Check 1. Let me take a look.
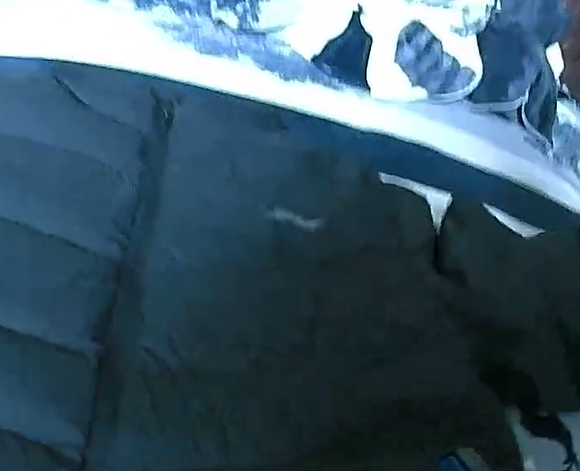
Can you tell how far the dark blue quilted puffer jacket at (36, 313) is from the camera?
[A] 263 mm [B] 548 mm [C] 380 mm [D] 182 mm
[A]

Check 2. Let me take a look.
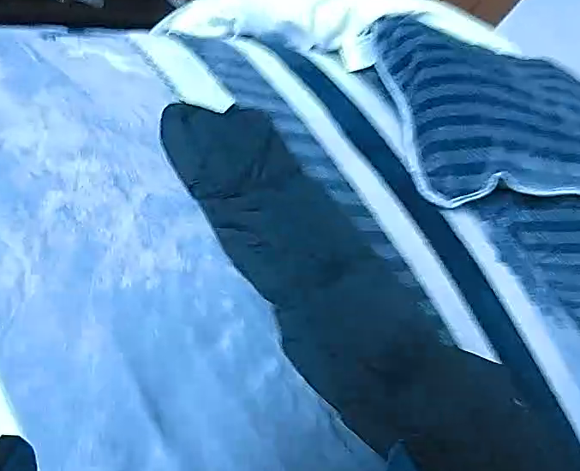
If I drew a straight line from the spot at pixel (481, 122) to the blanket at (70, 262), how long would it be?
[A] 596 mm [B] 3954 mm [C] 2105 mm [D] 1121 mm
[A]

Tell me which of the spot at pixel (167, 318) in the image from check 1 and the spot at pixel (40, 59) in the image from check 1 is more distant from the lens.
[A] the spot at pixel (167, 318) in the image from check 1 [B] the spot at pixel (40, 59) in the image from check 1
[B]

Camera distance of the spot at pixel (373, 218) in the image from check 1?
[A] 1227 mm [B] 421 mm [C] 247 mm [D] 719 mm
[B]

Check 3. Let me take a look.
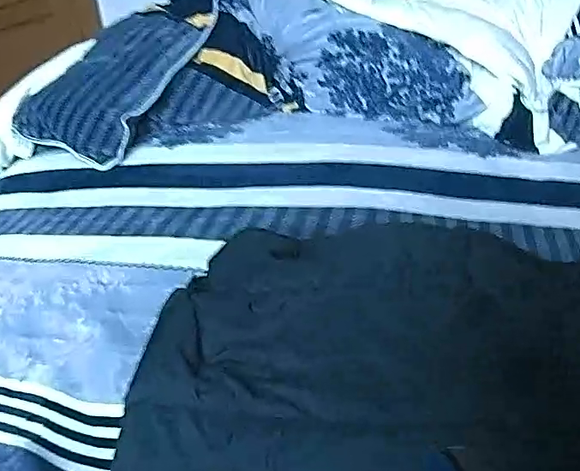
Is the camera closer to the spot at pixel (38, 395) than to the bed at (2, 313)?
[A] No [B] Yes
[B]

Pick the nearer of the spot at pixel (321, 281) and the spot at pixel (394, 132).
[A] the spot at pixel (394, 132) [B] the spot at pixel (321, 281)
[B]

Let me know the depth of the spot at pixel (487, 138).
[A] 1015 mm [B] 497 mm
[A]

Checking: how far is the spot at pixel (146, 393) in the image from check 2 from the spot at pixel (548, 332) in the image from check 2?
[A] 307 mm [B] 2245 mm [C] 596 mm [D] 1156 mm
[C]

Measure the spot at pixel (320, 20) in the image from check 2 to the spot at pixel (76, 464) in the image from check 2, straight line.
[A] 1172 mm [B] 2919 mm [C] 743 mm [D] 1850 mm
[C]

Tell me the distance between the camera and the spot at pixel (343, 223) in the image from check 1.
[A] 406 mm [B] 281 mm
[A]

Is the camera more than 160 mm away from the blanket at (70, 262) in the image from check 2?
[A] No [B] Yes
[B]

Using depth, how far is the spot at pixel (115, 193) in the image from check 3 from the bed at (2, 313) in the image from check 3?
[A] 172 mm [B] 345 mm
[B]

